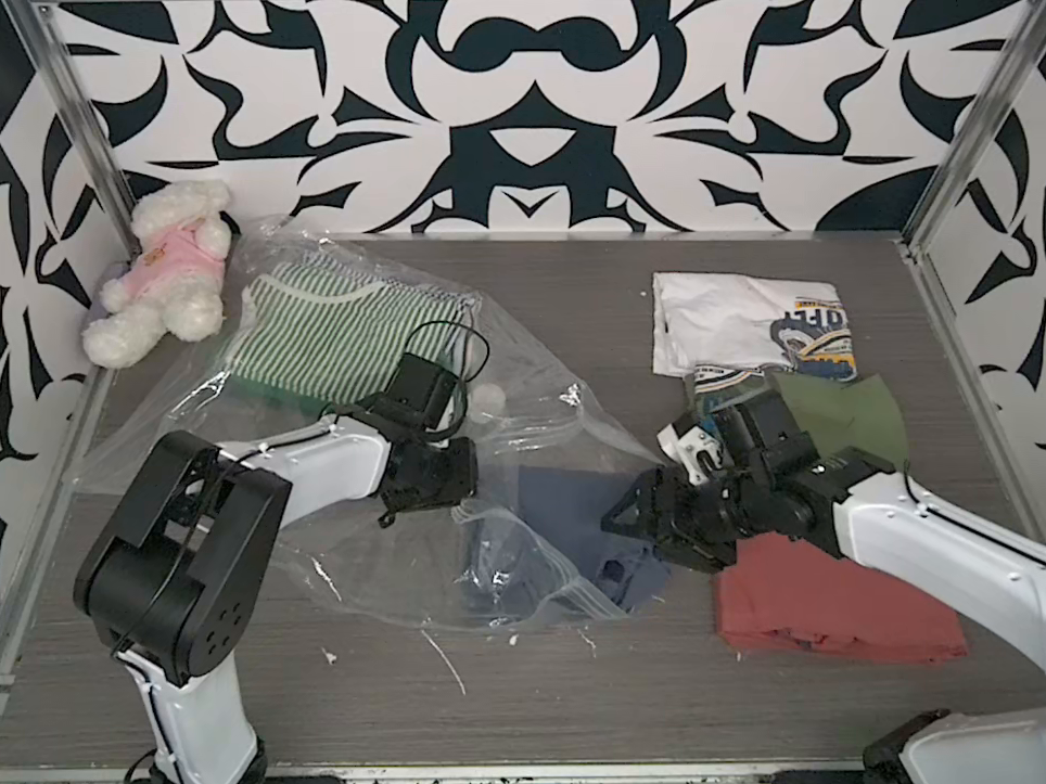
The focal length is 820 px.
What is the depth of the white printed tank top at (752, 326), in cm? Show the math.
Edges: (653, 320), (851, 331)
Real size ≈ 25.8 cm
Size in the image = √((851 − 653)² + (331 − 320)²) = 198 px
Depth = focal length × real size / size in the image = 820 × 25.8 / 198 = 106.8 cm
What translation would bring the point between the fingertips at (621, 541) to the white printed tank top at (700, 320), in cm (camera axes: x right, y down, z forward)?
14.8, -22.6, 27.1
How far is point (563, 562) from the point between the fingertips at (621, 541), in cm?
6.7
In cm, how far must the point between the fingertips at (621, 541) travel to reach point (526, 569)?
10.4
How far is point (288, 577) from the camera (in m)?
0.86
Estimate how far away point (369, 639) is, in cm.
86.1
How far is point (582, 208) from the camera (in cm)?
124.1
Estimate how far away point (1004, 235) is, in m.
1.08
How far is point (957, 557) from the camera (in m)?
0.53
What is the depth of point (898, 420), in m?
0.98
